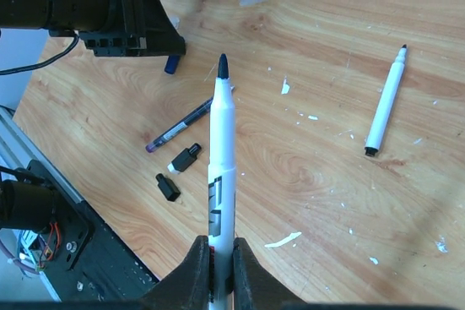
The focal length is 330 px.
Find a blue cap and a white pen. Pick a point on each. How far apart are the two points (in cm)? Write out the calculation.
Blue cap: at (172, 62), depth ≈ 37.0 cm
White pen: at (378, 126), depth ≈ 24.0 cm
Gap across the image ≈ 20.0 cm
Depth gap = 37.0 − 24.0 = 13.0 cm
Distance = √(gap across the image² + depth gap²) = √(20.0² + 13.0²) = 23.9 cm
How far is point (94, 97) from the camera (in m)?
0.457
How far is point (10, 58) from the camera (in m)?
0.586
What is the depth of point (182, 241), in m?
0.332
